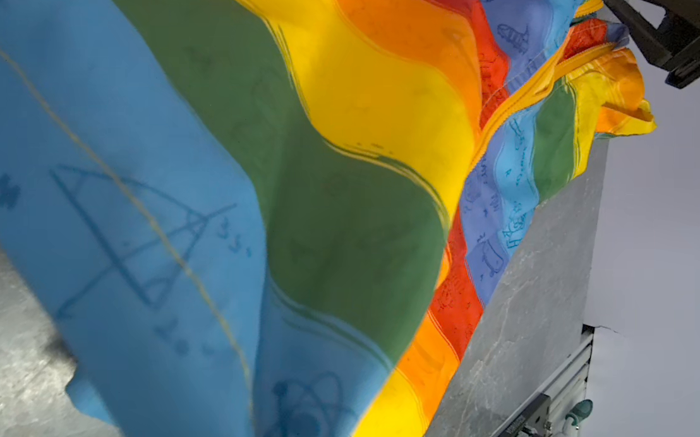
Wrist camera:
Q1. How do point (131, 434) and point (649, 341) compare, which is closer to the camera?
A1. Point (131, 434)

Q2. How do point (291, 51) and point (674, 347) compare, which is closer to the camera?
A2. Point (291, 51)

Q3. How do point (489, 309) and point (613, 312) compare, which is closer to the camera?
A3. Point (489, 309)

Q4. So how far away from us is point (570, 391) in this picture?
A4. 71 centimeters

